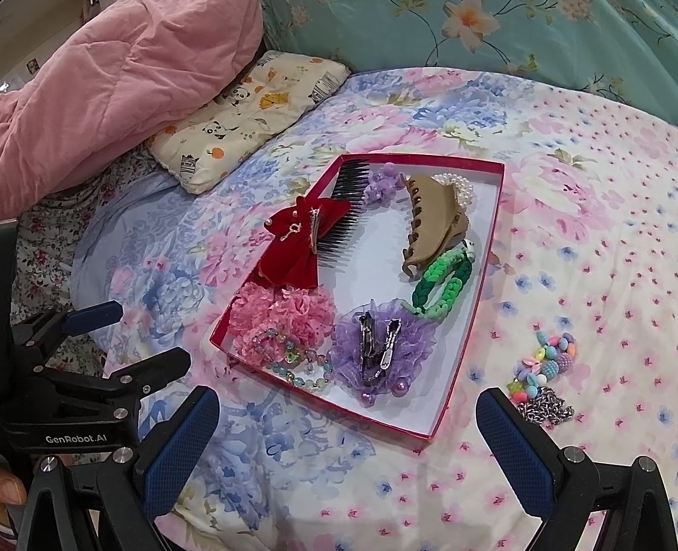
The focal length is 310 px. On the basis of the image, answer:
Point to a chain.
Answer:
[543, 372]

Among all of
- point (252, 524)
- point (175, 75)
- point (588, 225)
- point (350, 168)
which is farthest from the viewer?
point (175, 75)

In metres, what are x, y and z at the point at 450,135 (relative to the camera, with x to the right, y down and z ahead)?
(0.158, -0.203, 0.390)

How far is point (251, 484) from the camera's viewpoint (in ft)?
0.677

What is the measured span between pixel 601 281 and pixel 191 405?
12.25 inches

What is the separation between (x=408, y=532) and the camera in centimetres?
14.8

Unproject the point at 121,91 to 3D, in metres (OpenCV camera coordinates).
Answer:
(-0.401, -0.350, 0.391)

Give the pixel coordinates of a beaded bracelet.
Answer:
[299,362]

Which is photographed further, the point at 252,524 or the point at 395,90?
the point at 395,90

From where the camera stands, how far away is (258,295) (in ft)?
0.887

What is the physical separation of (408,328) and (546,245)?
0.540 ft

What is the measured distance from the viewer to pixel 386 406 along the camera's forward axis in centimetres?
20.9

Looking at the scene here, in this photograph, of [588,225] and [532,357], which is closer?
[532,357]

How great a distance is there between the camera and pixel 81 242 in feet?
1.668

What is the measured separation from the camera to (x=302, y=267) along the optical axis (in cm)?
27.1

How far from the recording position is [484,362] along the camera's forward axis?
208 mm

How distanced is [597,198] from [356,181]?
294 millimetres

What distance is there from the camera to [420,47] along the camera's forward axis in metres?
0.458

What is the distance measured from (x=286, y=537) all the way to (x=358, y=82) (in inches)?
29.50

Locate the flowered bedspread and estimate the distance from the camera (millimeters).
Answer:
[591, 236], 232 millimeters
